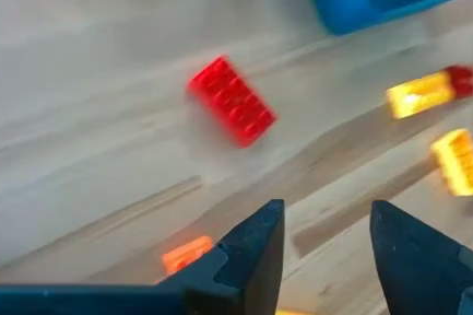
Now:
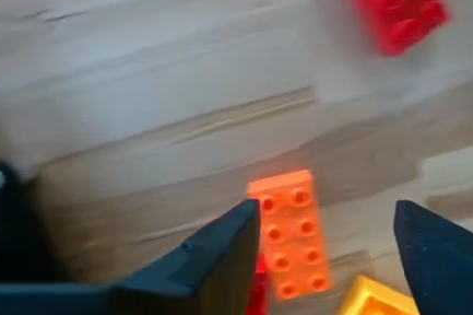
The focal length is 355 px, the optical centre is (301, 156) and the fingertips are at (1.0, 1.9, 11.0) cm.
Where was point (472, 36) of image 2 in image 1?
[292, 127]
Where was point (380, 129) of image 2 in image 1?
[250, 196]
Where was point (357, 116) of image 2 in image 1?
[232, 190]
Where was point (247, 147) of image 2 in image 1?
[155, 228]
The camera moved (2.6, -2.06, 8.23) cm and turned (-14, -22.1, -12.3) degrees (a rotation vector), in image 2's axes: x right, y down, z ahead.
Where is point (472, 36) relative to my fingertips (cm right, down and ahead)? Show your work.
In image 1: (292, 127)
Lens distortion: small, but the point shifts too little to triangulate reliably
Depth ≈ 19.0 cm
Right of the camera = (x - centre x) × depth / focal length = (472 - 301) × 19.0 / 355 = 9.2 cm
Down from the camera = (y - centre y) × depth / focal length = (36 - 156) × 19.0 / 355 = -6.4 cm
From the fingertips = (right, down, depth) - fingertips = (9.2, -6.4, 19.0) - (1.0, 1.9, 11.0) = (8.2, -8.3, 8.0) cm
Between the fingers? no
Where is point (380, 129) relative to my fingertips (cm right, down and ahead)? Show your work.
In image 1: (250, 196)
Lens distortion: small
Without the rotation = (250, 196) rotated by (14, 22.1, 12.3) degrees = (391, 111)
Parallax in y = 111 - 129 = -18 px
Pixels from centre = 111 - 156 = -45 px
Depth = (focal length × move down - pixels from centre × move ahead) / parallax = (355 × (-2.06) - (-45) × 8.23) / (-18) = (-731.3 - (-370.35)) / (-18) = -360.95 / (-18) = 20.1 cm
Right of the camera = (x - centre x) × depth / focal length = (380 - 301) × 20.1 / 355 = 4.5 cm
Down from the camera = (y - centre y) × depth / focal length = (129 - 156) × 20.1 / 355 = -1.5 cm
From the fingertips = (right, down, depth) - fingertips = (4.5, -1.5, 20.1) - (1.0, 1.9, 11.0) = (3.5, -3.4, 9.1) cm
Between the fingers? no
